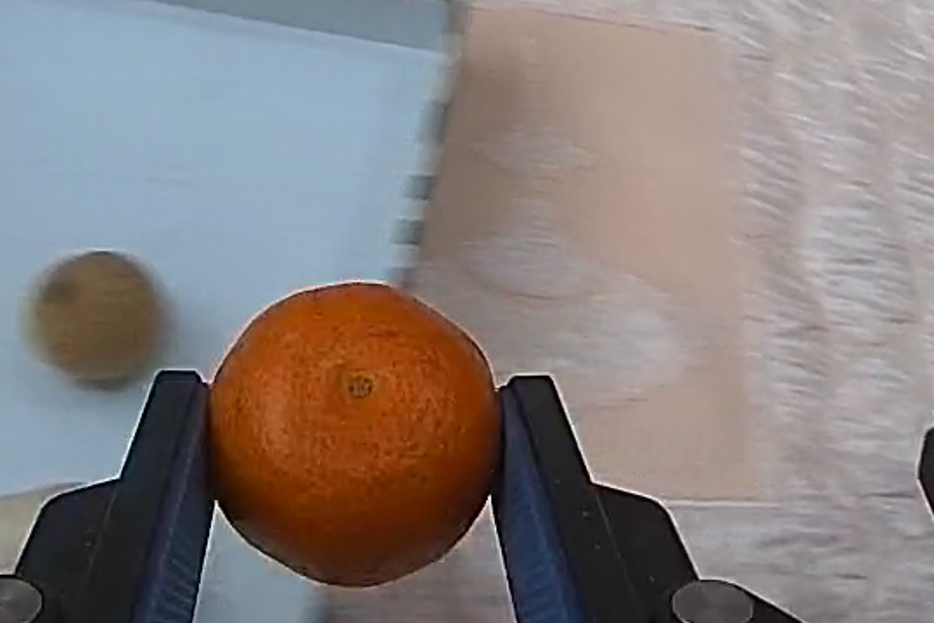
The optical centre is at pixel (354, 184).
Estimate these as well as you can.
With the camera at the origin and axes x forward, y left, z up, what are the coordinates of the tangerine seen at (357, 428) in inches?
(4.2, 0.0, -1.1)
